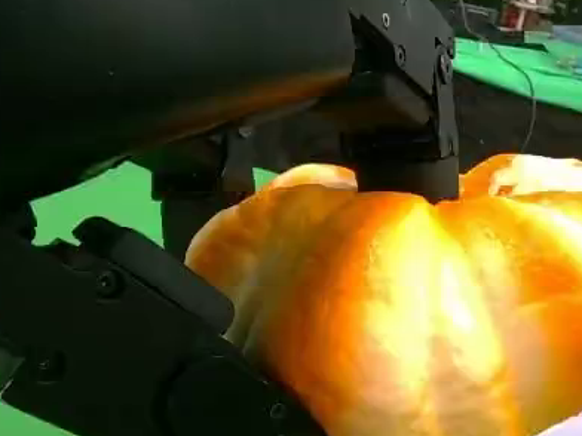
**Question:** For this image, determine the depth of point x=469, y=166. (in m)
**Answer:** I'd estimate 0.931 meters.

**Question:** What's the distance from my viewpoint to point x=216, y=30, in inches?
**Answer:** Maybe 2.8 inches.

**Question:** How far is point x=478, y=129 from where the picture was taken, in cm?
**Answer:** 90.9 centimeters, roughly.

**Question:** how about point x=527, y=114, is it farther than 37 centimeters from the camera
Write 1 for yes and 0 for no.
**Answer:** 1

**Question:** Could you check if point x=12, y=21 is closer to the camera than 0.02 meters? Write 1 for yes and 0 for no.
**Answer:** 0

